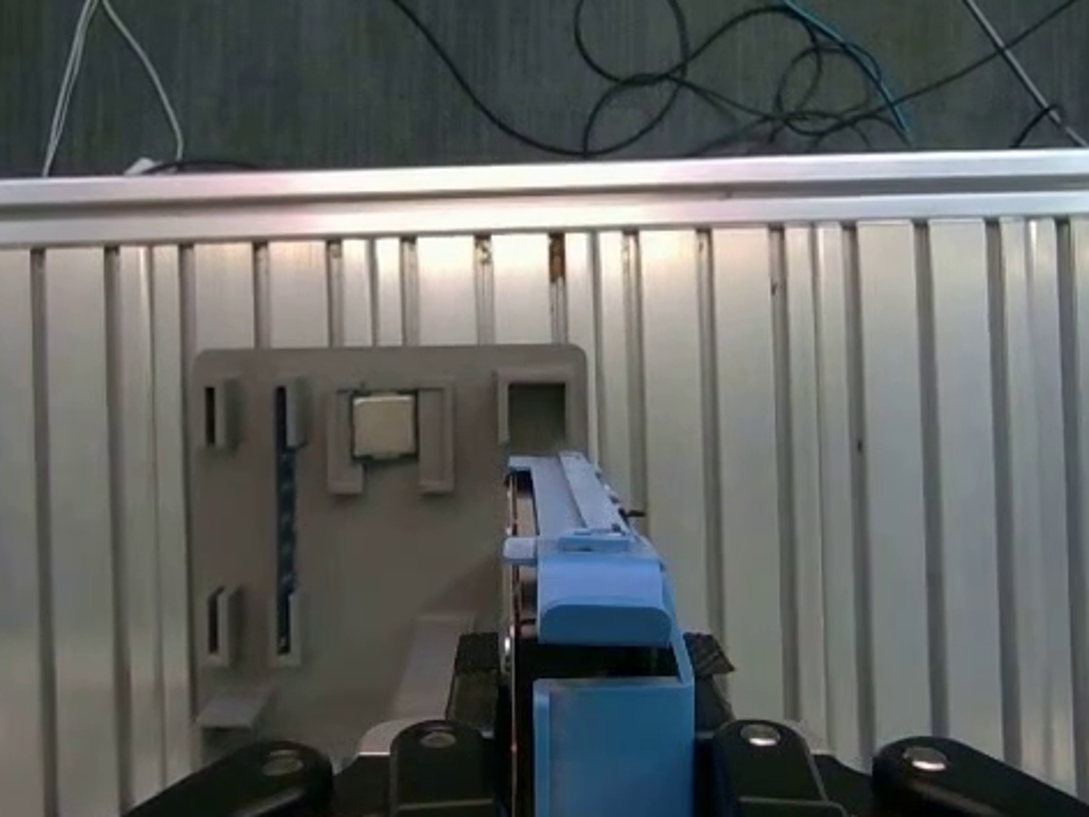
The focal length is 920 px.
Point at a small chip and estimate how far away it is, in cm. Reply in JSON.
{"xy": [388, 428], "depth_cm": 47.5}
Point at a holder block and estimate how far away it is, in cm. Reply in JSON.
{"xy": [252, 520], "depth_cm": 48.1}
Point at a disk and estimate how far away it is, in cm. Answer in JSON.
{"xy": [571, 501], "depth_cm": 18.2}
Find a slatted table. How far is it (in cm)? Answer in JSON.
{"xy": [942, 520], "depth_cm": 49.6}
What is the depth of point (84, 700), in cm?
48.7
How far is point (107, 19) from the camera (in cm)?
133.4
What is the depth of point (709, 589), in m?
0.493
